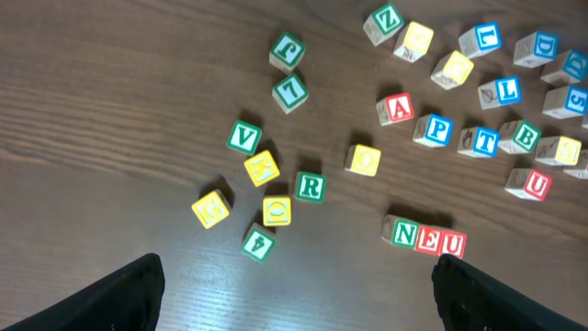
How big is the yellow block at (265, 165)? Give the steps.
True size ~ 3.1 cm
Edges: (249, 175), (274, 161)
Size in pixels = sqrt((274 - 249)**2 + (175 - 161)**2) = 29 px
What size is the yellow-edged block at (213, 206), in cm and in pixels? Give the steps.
True size ~ 3.3 cm
Edges: (199, 217), (225, 199)
Size in pixels = sqrt((225 - 199)**2 + (217 - 199)**2) = 32 px
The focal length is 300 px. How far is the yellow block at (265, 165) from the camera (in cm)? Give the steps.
Distance from the camera = focal length * true size / size in pixels = 300 * 3.1 / 29 = 32.1 cm
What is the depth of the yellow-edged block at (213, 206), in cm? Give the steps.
Distance from the camera = focal length * true size / size in pixels = 300 * 3.3 / 32 = 30.9 cm
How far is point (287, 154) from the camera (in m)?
0.36
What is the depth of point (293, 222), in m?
0.36
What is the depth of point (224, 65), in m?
0.35
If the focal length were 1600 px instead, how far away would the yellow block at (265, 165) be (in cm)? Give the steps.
Distance from the camera = focal length * true size / size in pixels = 1600 * 3.1 / 29 = 171.0 cm
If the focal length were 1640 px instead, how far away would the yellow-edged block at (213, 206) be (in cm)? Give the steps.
Distance from the camera = focal length * true size / size in pixels = 1640 * 3.3 / 32 = 169.1 cm
